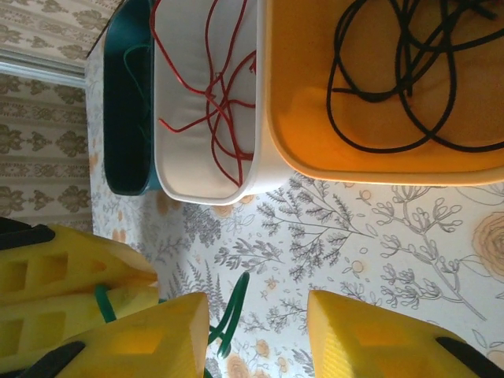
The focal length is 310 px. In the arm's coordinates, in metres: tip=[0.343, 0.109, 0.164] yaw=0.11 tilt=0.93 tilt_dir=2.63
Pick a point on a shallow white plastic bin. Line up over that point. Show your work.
Shallow white plastic bin: at (191, 177)
Where the gripper would land: (429, 249)
Offset right in the picture ≈ -0.221 m
Offset up in the picture ≈ 0.061 m
Picture right, in the arm's axes = (cos(yaw), sin(yaw)) = (cos(0.11), sin(0.11)) = (0.994, 0.110)
Picture up, in the arm's axes = (-sin(yaw), cos(yaw)) = (-0.110, 0.994)
Move = offset right × picture right + offset up × picture up = -0.221 × (0.994, 0.110) + 0.061 × (-0.110, 0.994) = (-0.226, 0.036) m
Goal = tip + move = (0.343, 0.109) + (-0.226, 0.036) = (0.117, 0.145) m
Length of the move = √((-0.226)² + 0.036²) = 0.229 m
Lined up already (within 0.02 m)? 0.229 ≥ 0.02, so no
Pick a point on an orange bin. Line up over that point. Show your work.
Orange bin: at (302, 25)
Where the gripper would land: (429, 249)
Offset right in the picture ≈ -0.064 m
Offset up in the picture ≈ 0.158 m
Picture right, in the arm's axes = (cos(yaw), sin(yaw)) = (cos(0.11), sin(0.11)) = (0.994, 0.110)
Picture up, in the arm's axes = (-sin(yaw), cos(yaw)) = (-0.110, 0.994)
Move = offset right × picture right + offset up × picture up = -0.064 × (0.994, 0.110) + 0.158 × (-0.110, 0.994) = (-0.081, 0.150) m
Goal = tip + move = (0.343, 0.109) + (-0.081, 0.150) = (0.262, 0.259) m
Length of the move = √((-0.081)² + 0.150²) = 0.170 m
Lined up already (within 0.02 m)? 0.170 ≥ 0.02, so no
